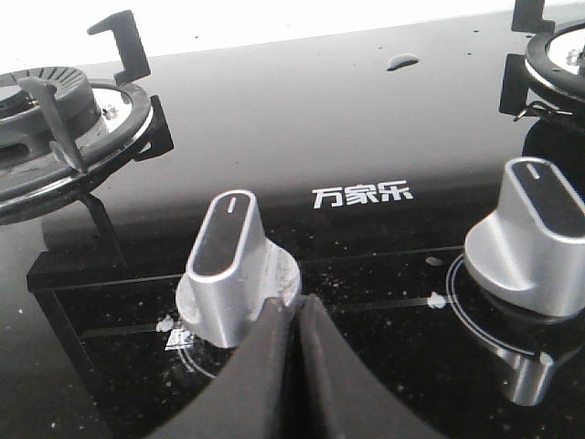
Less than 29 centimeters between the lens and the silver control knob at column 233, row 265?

yes

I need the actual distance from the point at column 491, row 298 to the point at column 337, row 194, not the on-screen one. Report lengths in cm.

9.2 centimeters

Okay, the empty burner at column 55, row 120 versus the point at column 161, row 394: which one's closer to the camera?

the point at column 161, row 394

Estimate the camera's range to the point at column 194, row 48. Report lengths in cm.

52.2 centimeters

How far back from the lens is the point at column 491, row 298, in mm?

159 millimeters

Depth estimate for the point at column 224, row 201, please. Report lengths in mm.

156 millimeters

